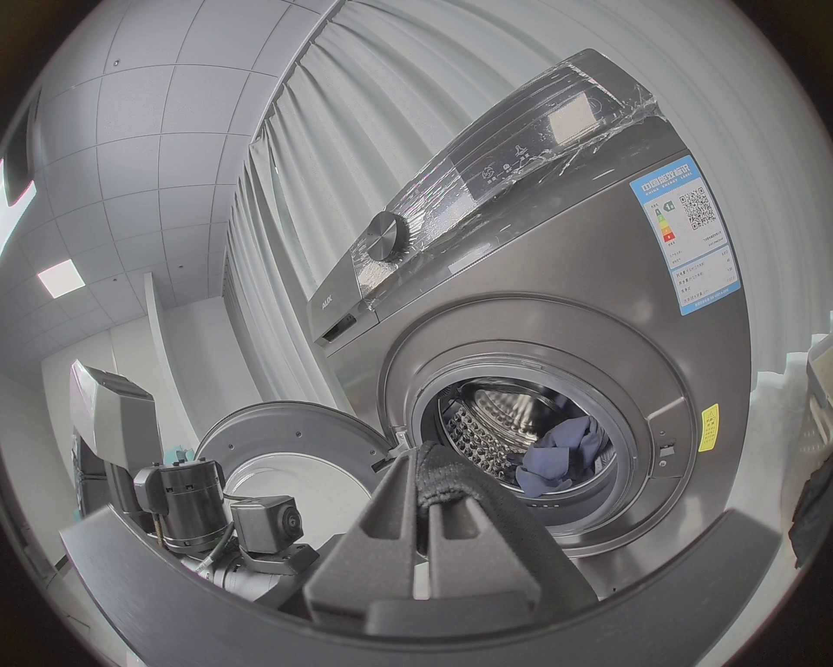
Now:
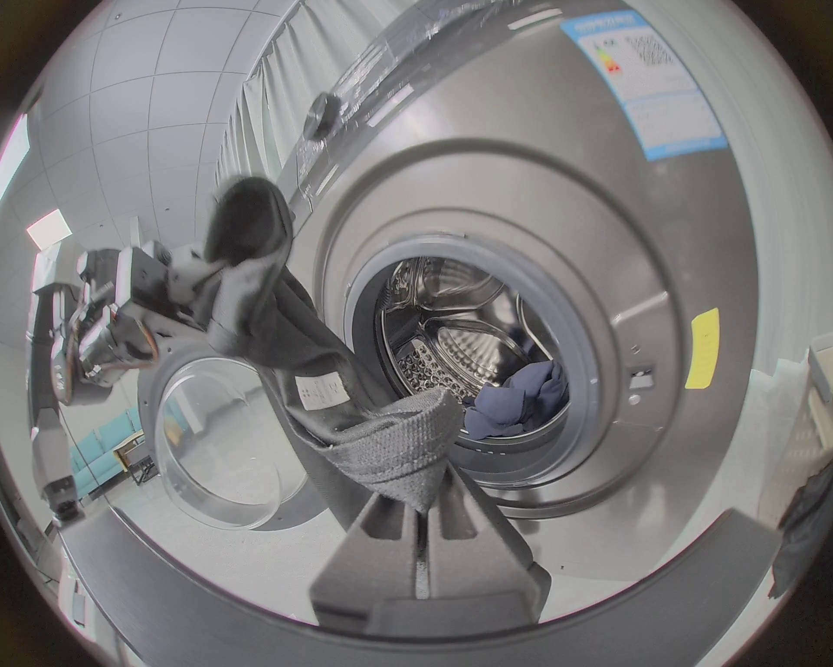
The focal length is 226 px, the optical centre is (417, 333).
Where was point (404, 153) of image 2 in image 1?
[479, 294]
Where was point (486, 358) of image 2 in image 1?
[521, 411]
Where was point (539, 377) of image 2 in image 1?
[578, 432]
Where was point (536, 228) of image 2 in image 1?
[593, 360]
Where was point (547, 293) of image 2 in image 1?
[600, 406]
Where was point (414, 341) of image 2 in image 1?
[454, 406]
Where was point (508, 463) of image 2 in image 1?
[565, 515]
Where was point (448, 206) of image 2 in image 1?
[520, 340]
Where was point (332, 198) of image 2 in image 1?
[400, 318]
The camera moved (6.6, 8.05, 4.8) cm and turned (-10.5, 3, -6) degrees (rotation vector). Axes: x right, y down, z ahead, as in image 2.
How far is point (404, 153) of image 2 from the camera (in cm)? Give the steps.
In image 1: (479, 294)
Lens distortion: too large to triangulate
Depth ≈ 15.8 cm
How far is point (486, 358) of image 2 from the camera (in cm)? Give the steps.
In image 1: (521, 411)
Lens distortion: too large to triangulate
Depth ≈ 57.1 cm
